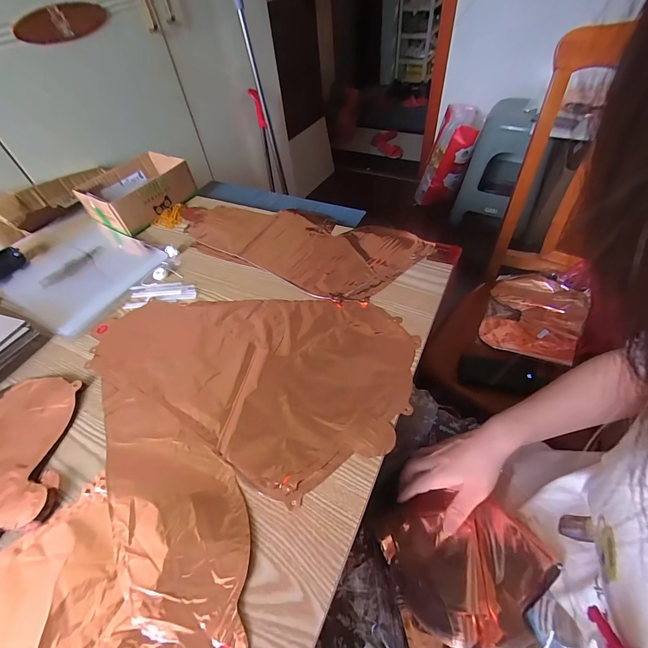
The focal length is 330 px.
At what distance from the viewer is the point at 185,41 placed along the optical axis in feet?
3.236

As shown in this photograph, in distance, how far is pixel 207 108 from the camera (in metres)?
1.274

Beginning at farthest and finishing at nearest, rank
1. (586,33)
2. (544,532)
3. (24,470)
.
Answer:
(586,33)
(24,470)
(544,532)

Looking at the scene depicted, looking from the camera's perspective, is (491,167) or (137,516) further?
(491,167)

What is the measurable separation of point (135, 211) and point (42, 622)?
60.4 centimetres

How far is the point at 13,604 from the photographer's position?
295mm

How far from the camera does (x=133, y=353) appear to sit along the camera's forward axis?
464 mm

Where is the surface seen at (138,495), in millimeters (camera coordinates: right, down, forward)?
(-188, 173, 336)

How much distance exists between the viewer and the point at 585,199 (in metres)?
0.841

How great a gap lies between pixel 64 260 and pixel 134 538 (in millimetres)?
537

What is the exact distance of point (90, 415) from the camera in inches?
16.09

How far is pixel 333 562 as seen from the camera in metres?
0.292

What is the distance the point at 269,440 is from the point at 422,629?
262mm

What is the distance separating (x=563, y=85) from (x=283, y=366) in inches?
34.74

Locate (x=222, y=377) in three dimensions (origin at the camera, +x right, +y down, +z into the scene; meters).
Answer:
(-0.129, 0.068, 0.423)

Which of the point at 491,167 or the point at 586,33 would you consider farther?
the point at 491,167

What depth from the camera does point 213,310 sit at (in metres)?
0.505

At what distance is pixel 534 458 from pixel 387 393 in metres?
0.222

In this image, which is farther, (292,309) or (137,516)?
(292,309)

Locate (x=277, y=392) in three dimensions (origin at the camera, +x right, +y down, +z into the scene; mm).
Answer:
(-55, 82, 396)

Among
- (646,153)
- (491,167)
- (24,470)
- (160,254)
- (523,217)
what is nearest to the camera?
(24,470)

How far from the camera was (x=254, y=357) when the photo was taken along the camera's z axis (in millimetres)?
437

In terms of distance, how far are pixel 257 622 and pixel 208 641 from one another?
40 millimetres
